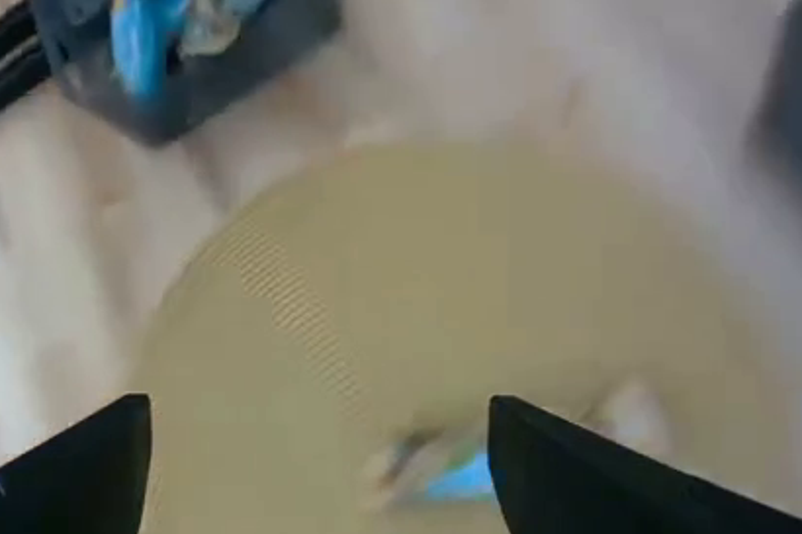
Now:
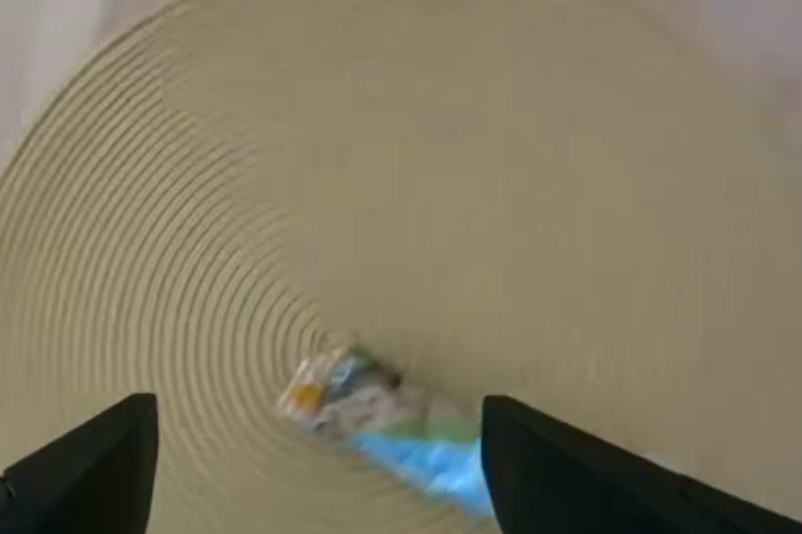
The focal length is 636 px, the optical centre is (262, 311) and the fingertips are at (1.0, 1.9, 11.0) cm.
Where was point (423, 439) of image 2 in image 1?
[456, 467]
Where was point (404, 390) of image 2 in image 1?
[442, 439]
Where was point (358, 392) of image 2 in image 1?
[413, 457]
